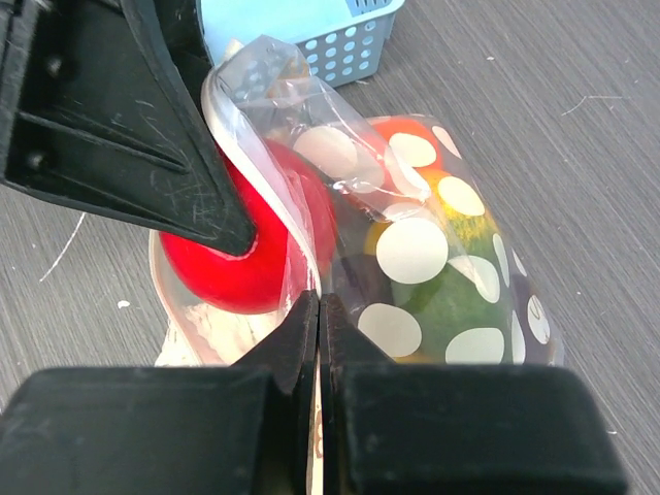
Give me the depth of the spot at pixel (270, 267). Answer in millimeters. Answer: 161 mm
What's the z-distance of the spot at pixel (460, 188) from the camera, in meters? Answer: 0.215 m
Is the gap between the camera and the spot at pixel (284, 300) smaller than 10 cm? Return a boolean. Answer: false
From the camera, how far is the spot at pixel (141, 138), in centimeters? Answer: 13.1 cm
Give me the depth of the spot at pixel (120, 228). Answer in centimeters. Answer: 33.2 cm
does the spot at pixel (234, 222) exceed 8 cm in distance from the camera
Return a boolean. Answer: true
